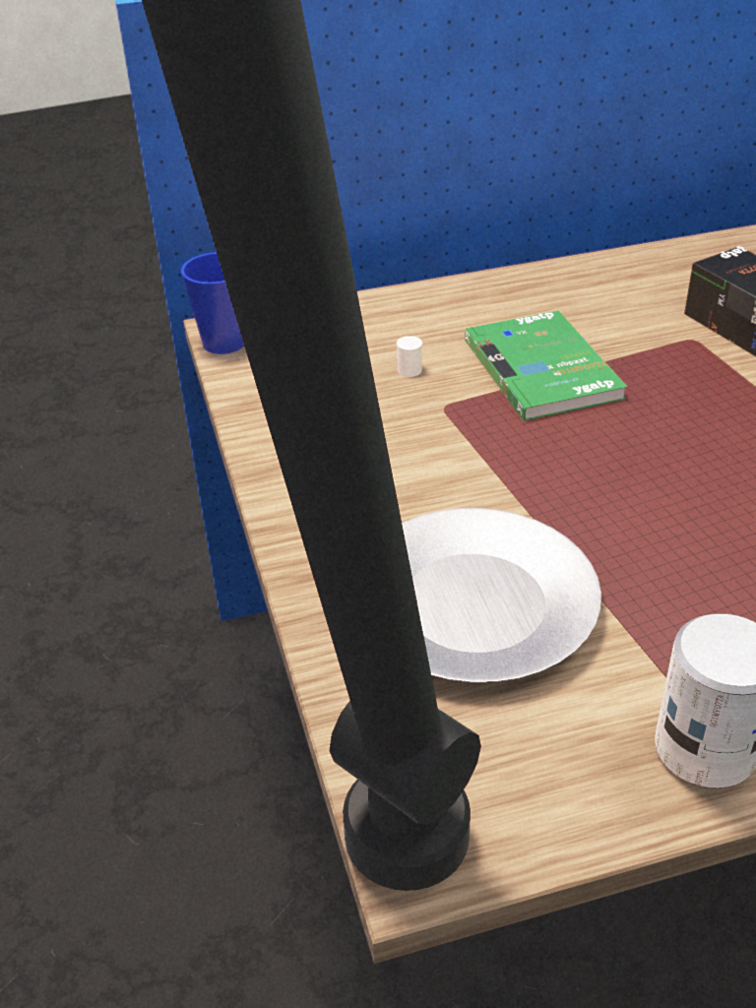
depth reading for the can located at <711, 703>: 739mm
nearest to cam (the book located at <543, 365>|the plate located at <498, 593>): the plate
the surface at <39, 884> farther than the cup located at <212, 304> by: 222mm
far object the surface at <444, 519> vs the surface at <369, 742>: the surface at <444, 519>
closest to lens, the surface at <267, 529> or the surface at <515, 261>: the surface at <267, 529>
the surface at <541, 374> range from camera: 1188mm
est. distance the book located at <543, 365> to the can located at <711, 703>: 544mm
